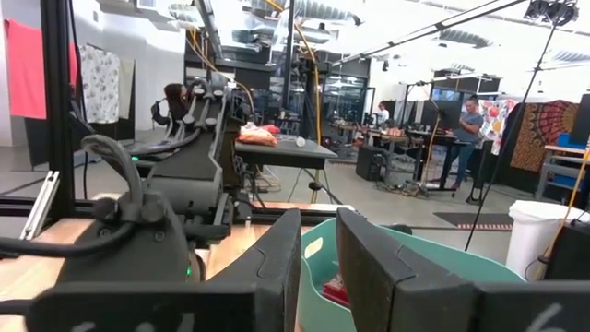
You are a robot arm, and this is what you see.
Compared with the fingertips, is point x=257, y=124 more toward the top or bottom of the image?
top

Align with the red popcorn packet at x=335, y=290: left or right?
right

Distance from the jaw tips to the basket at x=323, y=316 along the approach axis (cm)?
18.0 cm

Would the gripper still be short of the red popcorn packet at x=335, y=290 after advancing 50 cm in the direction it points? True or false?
false

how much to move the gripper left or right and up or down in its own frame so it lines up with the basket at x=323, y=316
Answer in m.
right 0.027 m, then down 0.242 m

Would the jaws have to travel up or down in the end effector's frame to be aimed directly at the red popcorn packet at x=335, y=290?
down

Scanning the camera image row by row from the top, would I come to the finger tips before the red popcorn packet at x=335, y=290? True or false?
true

